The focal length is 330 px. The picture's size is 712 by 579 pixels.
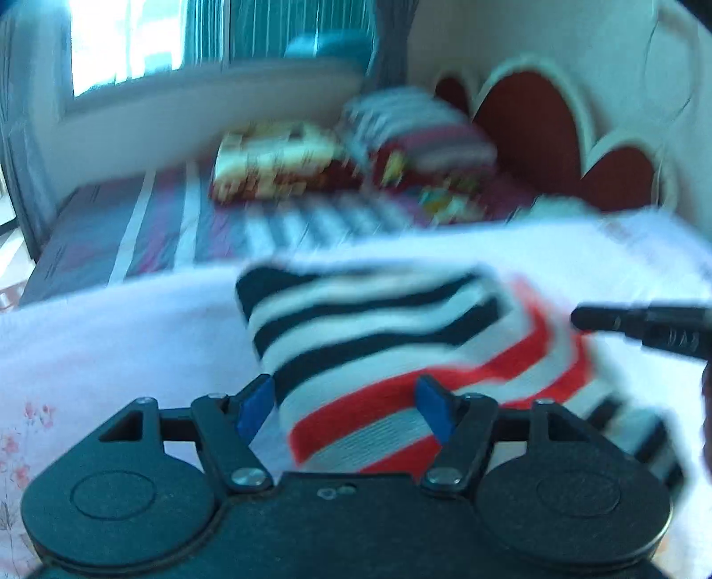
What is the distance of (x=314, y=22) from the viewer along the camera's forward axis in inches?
53.16

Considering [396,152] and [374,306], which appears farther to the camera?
[396,152]

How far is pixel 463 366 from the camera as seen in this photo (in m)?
0.176

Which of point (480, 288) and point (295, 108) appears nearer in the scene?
point (480, 288)

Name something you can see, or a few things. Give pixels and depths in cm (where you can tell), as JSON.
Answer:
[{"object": "red headboard", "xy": [529, 128], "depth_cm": 111.4}, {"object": "small striped garment", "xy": [382, 339]}, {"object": "white sheet", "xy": [111, 339], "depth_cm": 21.6}, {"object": "striped bedspread", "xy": [178, 222], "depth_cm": 91.4}]

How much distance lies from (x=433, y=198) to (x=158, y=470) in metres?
1.099

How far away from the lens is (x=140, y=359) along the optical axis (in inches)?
8.05

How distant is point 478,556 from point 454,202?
1.088 meters

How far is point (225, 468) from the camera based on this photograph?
6.3 centimetres

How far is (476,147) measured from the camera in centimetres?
110.3

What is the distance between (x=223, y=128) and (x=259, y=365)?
4.957 ft

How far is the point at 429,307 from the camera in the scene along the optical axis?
0.228 meters

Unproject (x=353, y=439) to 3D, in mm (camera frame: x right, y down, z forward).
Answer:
(2, 61, 141)

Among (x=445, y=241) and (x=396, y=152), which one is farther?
(x=396, y=152)

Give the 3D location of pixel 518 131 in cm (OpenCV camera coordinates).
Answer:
(74.9, -76.0, 117.3)

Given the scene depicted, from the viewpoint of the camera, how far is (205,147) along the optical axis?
1336 millimetres

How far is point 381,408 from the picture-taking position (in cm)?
15.0

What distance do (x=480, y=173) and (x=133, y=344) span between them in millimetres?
1270
